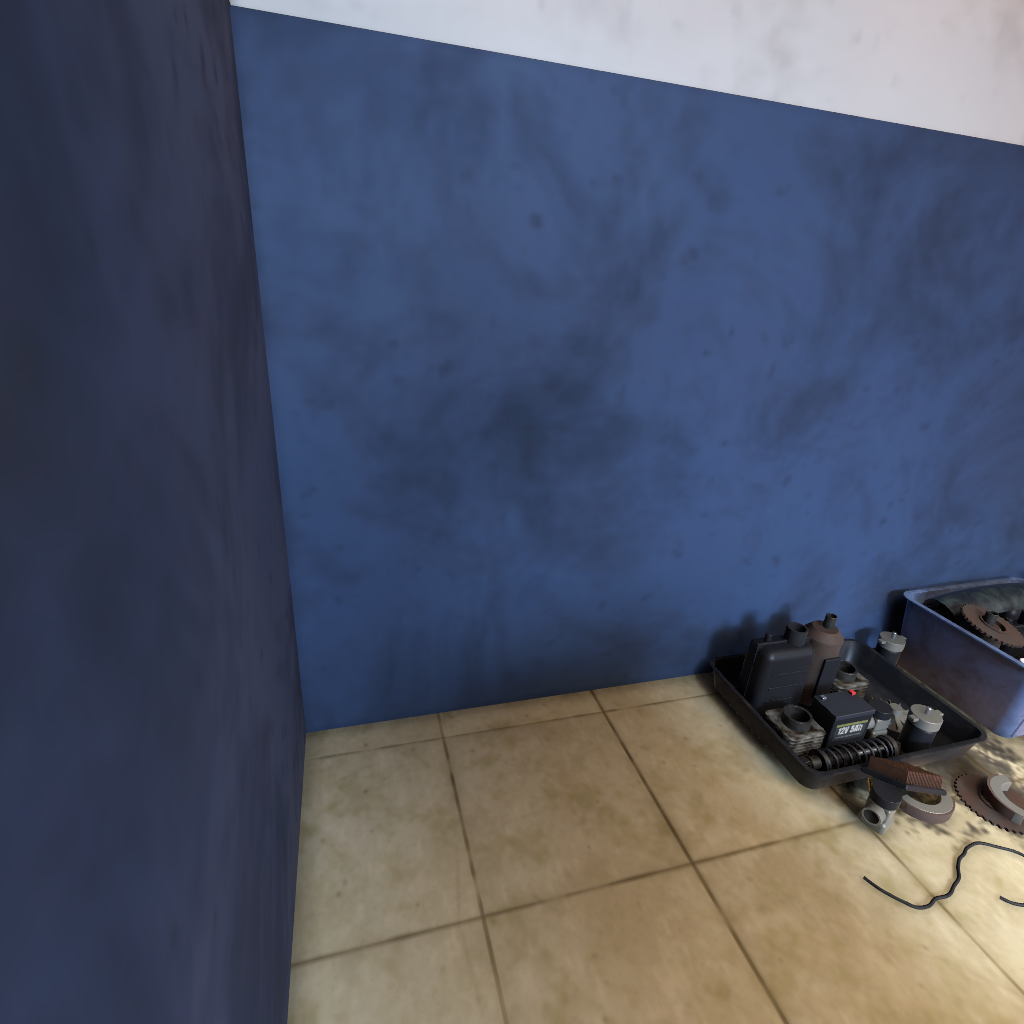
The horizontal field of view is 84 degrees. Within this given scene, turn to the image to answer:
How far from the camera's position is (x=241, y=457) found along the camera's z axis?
0.681 meters

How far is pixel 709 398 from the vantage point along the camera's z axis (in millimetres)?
1222

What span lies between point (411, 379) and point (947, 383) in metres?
1.308

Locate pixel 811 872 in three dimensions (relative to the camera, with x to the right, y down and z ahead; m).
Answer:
(0.557, 0.670, 1.049)

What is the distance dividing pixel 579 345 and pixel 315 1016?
3.796 feet

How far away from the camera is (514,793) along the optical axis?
1.167m

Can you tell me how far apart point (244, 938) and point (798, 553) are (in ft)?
4.621

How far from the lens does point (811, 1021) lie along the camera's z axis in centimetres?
83.5

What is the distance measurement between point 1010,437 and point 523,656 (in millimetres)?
1441

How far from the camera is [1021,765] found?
1.326 metres

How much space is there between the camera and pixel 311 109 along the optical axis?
83.9 cm

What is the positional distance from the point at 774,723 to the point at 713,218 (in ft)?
3.609

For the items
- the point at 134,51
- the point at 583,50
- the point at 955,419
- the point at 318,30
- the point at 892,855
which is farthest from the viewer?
the point at 955,419

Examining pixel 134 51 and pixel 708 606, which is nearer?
pixel 134 51

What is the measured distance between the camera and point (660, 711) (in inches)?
55.76

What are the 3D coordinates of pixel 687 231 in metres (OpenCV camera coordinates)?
(0.331, -0.529, 1.064)

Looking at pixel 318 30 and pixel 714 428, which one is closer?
pixel 318 30

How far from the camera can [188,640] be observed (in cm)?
42.8

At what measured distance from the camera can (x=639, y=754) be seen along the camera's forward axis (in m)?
1.284

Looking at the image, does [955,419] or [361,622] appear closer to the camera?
[361,622]

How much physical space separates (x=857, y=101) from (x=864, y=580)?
3.797 feet

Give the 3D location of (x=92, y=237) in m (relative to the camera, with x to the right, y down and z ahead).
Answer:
(-0.221, -0.145, 0.297)

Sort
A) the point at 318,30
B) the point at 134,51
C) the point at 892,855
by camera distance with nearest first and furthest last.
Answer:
1. the point at 134,51
2. the point at 318,30
3. the point at 892,855
